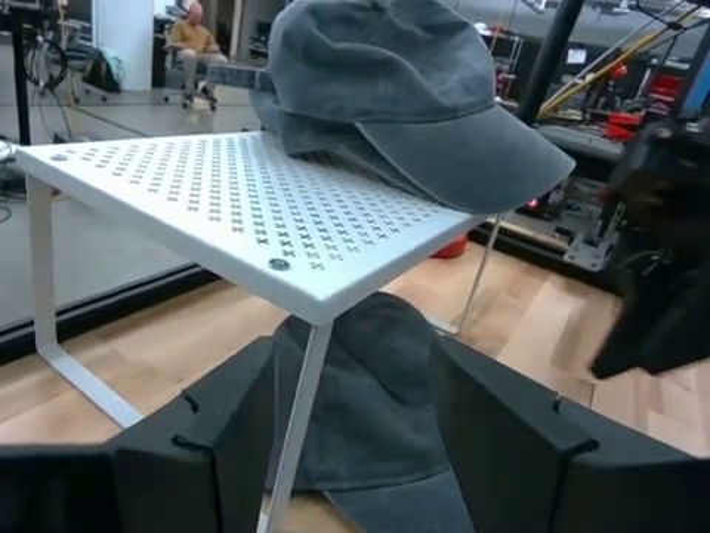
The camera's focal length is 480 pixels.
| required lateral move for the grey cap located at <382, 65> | Right |
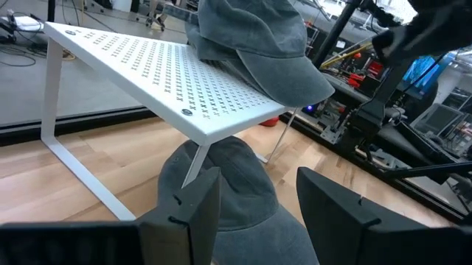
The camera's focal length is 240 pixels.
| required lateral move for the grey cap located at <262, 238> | Right |
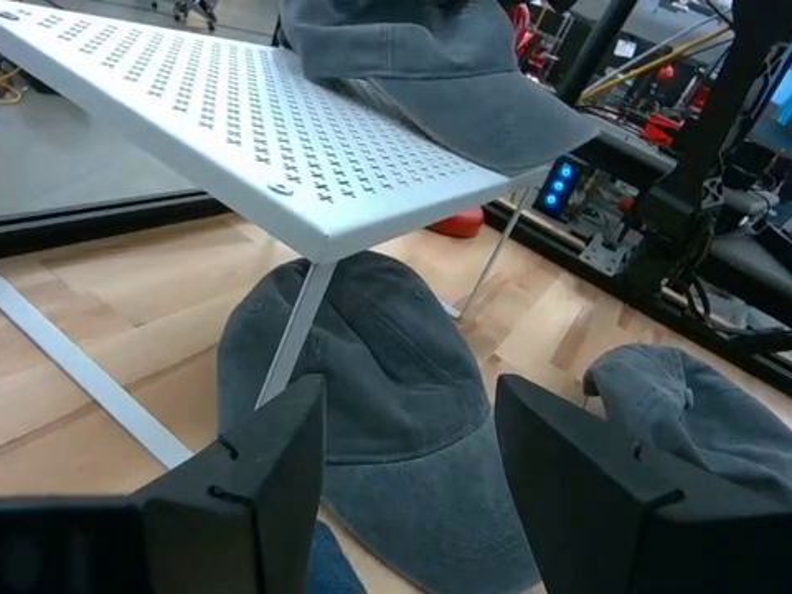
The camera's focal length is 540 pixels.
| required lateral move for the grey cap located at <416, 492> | Right |
